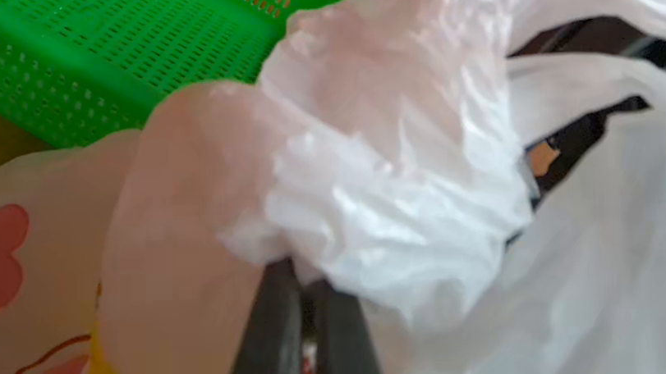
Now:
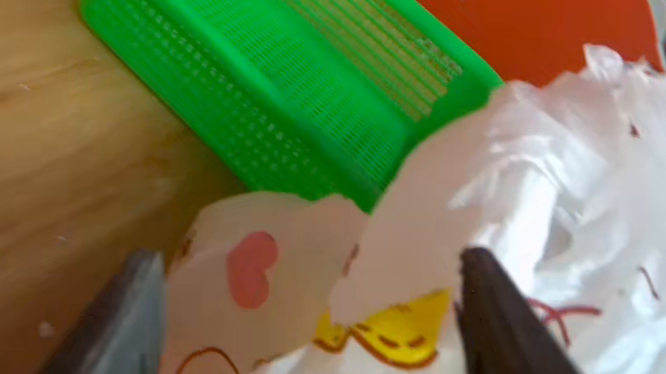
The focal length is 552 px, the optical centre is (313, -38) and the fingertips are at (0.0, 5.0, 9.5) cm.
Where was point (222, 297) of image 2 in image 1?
out of view
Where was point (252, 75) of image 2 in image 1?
[14, 27]
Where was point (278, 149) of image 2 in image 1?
[79, 101]
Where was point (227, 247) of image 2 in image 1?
out of view
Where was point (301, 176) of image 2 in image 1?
[113, 125]
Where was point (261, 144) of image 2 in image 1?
[58, 100]
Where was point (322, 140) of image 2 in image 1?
[120, 83]
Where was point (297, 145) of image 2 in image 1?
[97, 93]
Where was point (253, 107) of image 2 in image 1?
[32, 61]
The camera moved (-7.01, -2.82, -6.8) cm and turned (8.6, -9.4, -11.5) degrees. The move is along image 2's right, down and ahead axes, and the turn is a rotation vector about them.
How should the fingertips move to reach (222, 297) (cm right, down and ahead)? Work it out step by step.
In image 1: out of view, so can't triangulate
Depth by eye ≈ 24.2 cm
Right of the camera ≈ -4.0 cm
Down from the camera ≈ 13.8 cm
Offset = (right, down, depth) − fingertips = (-4.0, 13.8, 24.2) − (0.0, 5.0, 9.5) = (-4.0, 8.8, 14.7) cm
Between the fingers? no
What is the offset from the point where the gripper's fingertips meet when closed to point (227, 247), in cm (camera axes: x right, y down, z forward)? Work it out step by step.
In image 1: out of view, so can't triangulate
Depth by eye ≈ 26.0 cm
Right of the camera ≈ -4.0 cm
Down from the camera ≈ 12.6 cm
Offset = (right, down, depth) − fingertips = (-4.0, 12.6, 26.0) − (0.0, 5.0, 9.5) = (-4.0, 7.6, 16.5) cm
Between the fingers? no
